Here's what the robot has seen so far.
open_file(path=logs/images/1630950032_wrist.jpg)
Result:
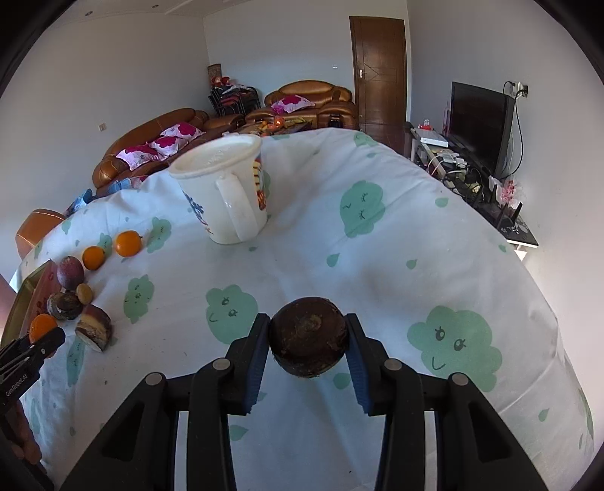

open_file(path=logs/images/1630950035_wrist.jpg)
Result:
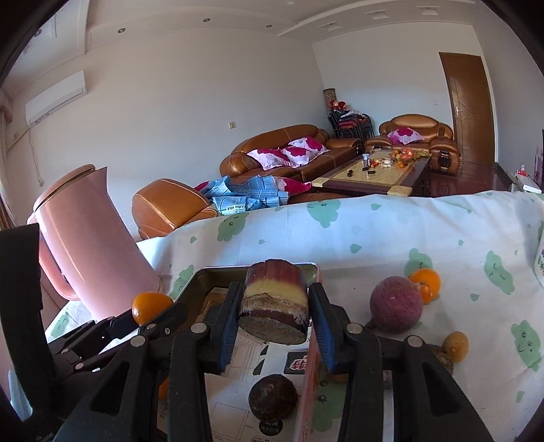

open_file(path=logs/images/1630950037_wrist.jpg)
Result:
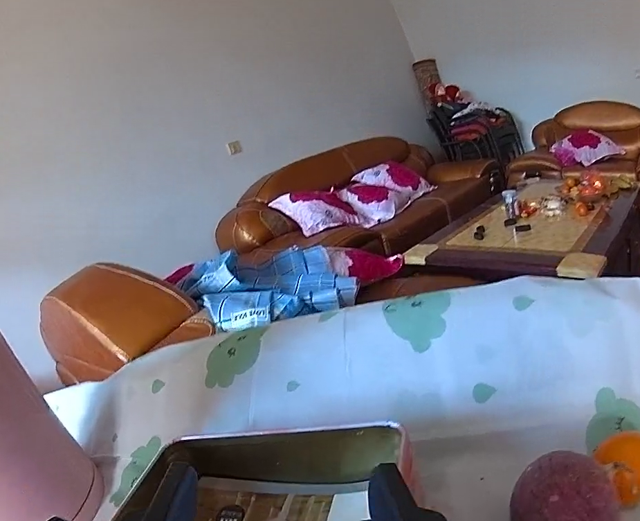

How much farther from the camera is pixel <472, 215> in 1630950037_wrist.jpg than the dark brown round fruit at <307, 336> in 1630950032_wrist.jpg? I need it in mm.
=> 1814mm
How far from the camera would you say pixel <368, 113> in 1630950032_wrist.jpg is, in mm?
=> 3373mm
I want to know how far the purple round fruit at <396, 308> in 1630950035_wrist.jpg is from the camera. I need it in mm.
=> 136mm
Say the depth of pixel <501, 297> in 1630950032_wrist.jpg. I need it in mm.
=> 104mm
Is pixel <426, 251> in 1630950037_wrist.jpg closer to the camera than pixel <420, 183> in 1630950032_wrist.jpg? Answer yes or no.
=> No
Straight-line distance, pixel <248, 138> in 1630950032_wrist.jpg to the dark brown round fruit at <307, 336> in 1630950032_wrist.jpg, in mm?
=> 212mm
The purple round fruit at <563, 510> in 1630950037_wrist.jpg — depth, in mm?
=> 117mm
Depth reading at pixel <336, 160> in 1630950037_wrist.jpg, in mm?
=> 3079mm
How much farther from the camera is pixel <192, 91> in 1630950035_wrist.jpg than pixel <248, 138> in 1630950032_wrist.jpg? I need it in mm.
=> 1812mm
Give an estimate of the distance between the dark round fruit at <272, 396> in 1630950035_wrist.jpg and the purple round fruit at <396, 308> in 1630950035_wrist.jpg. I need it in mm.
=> 114mm
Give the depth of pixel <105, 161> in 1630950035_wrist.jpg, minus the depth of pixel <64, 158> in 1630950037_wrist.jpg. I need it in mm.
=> -513mm
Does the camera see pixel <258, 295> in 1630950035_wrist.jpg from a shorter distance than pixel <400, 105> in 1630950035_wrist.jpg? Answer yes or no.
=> Yes
